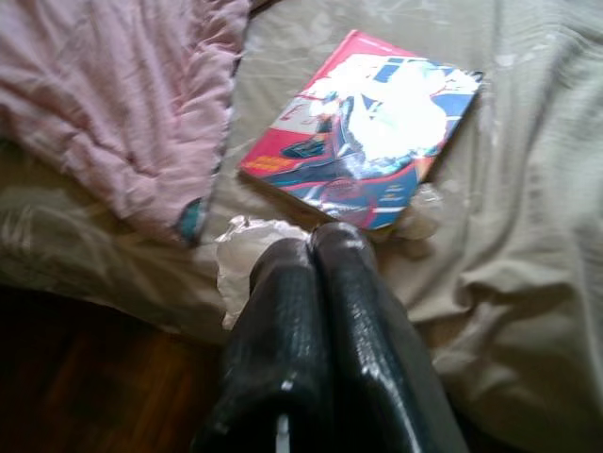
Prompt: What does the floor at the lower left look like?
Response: It looks like dark reddish-brown wood.

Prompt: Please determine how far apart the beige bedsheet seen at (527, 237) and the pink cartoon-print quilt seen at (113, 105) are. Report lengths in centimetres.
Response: ~38 cm

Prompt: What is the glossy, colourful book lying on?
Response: The book is lying on a beige sheet.

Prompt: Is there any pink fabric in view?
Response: Yes, there is pink fabric at the upper left.

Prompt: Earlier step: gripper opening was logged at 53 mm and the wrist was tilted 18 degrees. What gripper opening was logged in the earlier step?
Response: 53 mm

